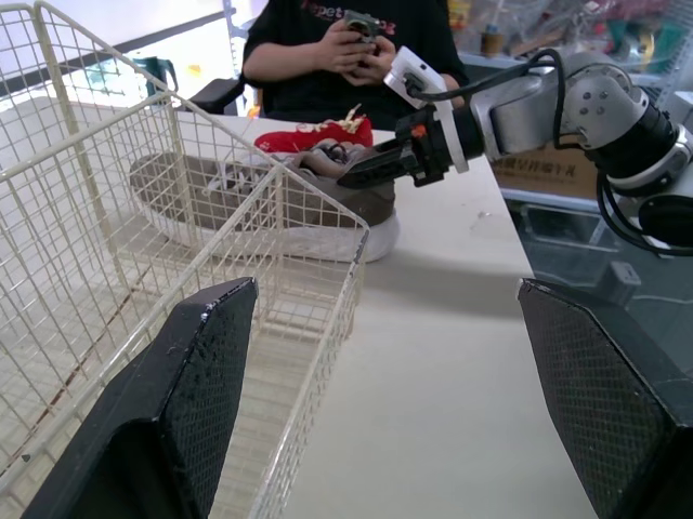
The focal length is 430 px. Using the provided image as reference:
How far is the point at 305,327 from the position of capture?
14.02 inches

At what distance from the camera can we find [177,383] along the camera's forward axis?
0.198 ft

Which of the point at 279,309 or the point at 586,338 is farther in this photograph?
the point at 279,309

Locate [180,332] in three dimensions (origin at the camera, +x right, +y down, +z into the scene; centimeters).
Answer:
(-2.7, 1.2, 6.9)

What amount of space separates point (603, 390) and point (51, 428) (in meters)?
0.148

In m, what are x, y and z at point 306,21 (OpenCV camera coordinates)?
(-0.090, -0.518, 0.915)

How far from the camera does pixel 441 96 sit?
343 mm

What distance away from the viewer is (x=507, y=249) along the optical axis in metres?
0.475

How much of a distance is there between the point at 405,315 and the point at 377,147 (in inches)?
6.13

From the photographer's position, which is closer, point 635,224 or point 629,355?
point 629,355

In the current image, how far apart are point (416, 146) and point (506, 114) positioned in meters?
0.076

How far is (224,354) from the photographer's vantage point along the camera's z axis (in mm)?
79

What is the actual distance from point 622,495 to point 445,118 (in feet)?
1.087

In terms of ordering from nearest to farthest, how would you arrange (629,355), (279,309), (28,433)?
(629,355)
(28,433)
(279,309)

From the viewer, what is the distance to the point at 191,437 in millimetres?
64

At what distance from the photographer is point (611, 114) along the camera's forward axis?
33.0cm

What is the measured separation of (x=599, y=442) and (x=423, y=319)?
1.017 feet

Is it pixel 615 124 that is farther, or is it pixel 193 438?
pixel 615 124

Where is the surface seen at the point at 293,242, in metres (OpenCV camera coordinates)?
(-0.052, -0.017, 0.408)

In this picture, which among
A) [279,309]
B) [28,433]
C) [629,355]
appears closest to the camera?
[629,355]

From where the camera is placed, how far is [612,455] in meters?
0.066

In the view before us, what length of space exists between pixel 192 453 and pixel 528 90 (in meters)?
0.362

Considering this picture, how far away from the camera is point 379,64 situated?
33.99 inches
